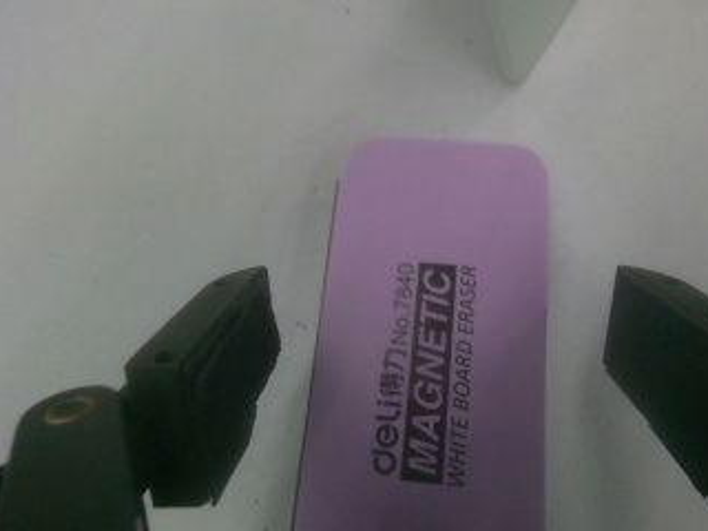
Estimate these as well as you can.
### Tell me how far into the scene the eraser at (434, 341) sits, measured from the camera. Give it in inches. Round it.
Close to 4 inches.

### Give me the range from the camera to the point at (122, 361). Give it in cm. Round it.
15 centimeters from the camera.

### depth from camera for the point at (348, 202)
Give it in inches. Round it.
Estimated at 5 inches.

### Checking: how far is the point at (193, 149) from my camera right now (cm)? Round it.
About 16 centimeters.

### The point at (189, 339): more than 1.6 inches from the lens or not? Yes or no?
Yes.

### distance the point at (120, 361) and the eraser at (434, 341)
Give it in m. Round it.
Estimated: 0.10 meters.

